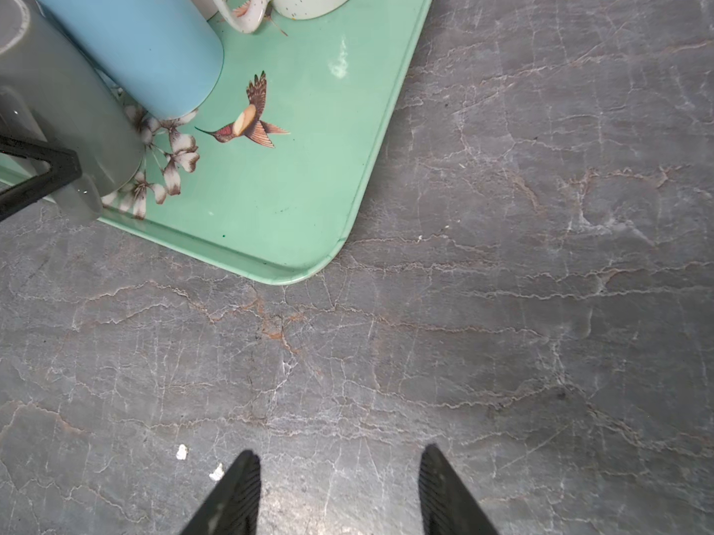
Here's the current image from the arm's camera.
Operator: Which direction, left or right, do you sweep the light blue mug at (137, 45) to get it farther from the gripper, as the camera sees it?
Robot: left
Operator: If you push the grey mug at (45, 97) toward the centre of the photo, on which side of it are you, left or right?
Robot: left
